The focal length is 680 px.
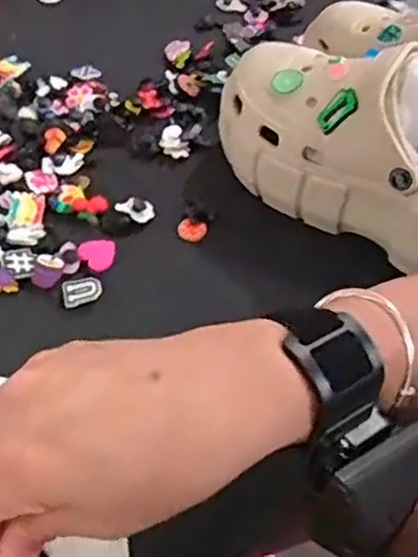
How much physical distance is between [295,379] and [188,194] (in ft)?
1.00

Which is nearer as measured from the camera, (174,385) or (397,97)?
(174,385)

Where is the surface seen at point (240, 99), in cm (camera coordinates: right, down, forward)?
(2.4, -13.8, 51.7)

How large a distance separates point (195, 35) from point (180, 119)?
134 millimetres

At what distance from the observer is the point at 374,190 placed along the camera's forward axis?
0.47m

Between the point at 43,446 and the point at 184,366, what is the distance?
0.186ft

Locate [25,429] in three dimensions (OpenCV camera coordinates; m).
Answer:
(-0.063, 0.052, 0.239)

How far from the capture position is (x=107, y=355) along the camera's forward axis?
0.878 feet

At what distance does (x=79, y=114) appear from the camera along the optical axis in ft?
1.94

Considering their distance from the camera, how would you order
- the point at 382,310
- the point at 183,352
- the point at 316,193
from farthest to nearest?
the point at 316,193
the point at 382,310
the point at 183,352

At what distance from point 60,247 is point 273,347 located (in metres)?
0.28

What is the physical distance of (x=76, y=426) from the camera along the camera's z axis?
0.782ft

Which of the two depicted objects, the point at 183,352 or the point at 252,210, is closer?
the point at 183,352

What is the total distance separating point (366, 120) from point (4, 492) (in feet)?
1.10

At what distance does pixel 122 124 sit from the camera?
1.960 feet

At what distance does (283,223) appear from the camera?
0.53 metres

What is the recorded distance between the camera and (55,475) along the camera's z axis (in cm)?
23.8

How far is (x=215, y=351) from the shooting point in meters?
0.27

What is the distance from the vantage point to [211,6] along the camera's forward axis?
73.4 cm

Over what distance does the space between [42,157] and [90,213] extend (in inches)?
2.86

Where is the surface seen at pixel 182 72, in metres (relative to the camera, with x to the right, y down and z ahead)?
(-0.025, -0.196, 0.639)

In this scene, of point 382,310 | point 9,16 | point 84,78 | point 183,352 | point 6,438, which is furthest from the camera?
point 9,16

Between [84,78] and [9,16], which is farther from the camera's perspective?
[9,16]
